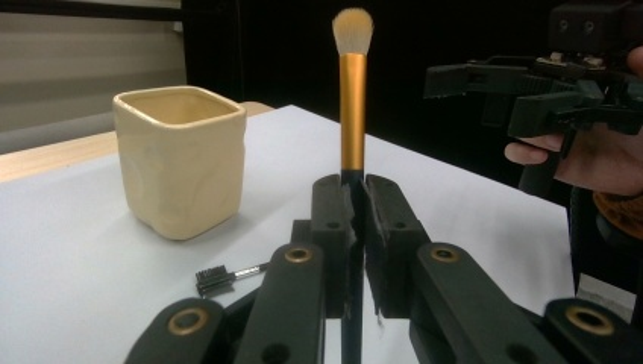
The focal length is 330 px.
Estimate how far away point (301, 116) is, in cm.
61.4
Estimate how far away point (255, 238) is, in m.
0.31
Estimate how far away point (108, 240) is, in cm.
27.3
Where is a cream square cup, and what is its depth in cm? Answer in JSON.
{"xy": [193, 147], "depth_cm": 24.2}
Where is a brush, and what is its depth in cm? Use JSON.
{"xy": [354, 21], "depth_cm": 8.5}
